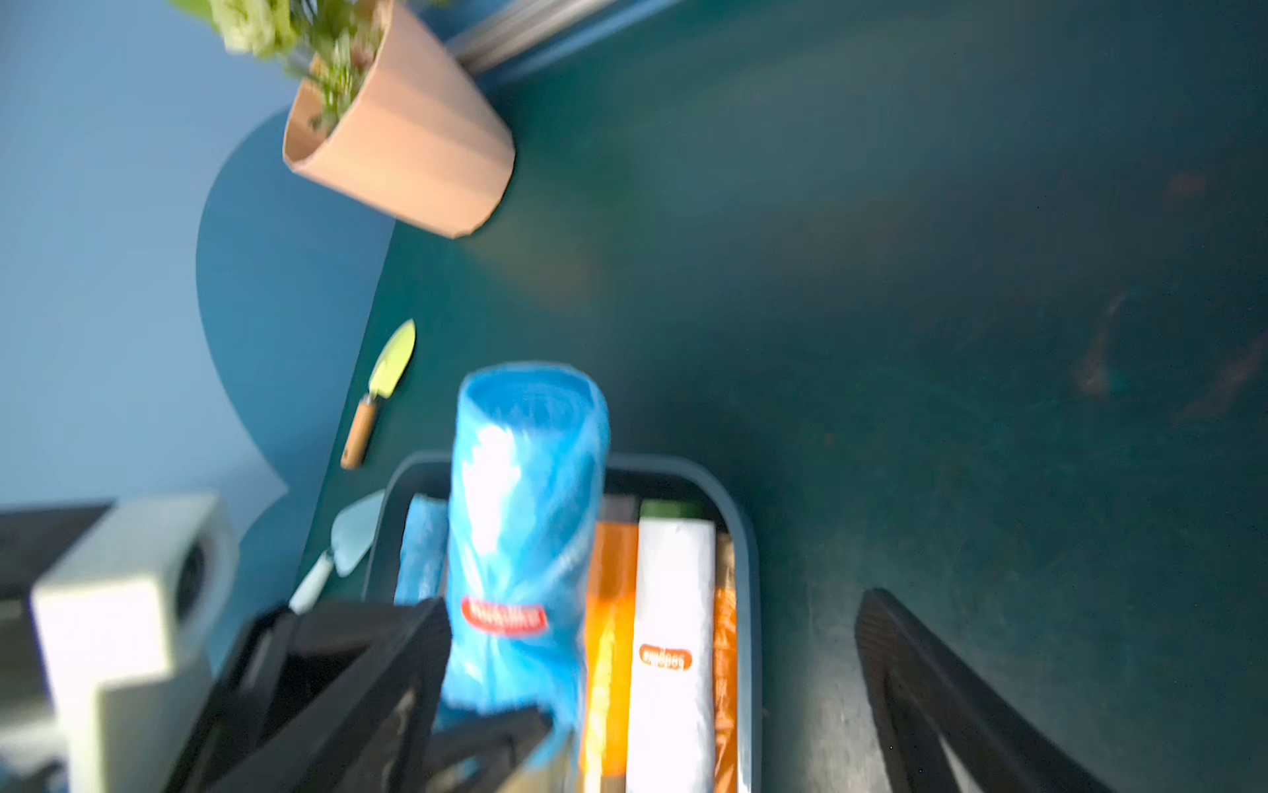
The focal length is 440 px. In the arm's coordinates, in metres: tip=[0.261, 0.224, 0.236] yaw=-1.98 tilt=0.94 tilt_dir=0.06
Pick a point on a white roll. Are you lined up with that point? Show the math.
White roll: pixel (671, 675)
Going straight down, the gripper lands at: (832, 582)
Gap right in the picture ~ -0.068 m
Gap up in the picture ~ -0.039 m
Picture right, in the arm's axes = (cos(yaw), sin(yaw)) = (cos(-1.98), sin(-1.98)) = (-0.398, -0.917)
Picture up, in the arm's axes = (-sin(yaw), cos(yaw)) = (0.917, -0.398)
Move = gap right * picture right + gap up * picture up = -0.068 * (-0.398, -0.917) + (-0.039) * (0.917, -0.398) = (-0.009, 0.078) m
New position = tip + move = (0.261, 0.224) + (-0.009, 0.078) = (0.252, 0.302) m
Length of the move = sqrt((-0.009)**2 + 0.078**2) = 0.079 m
Lined up (within 0.02 m)? 0.079 >= 0.02, so no
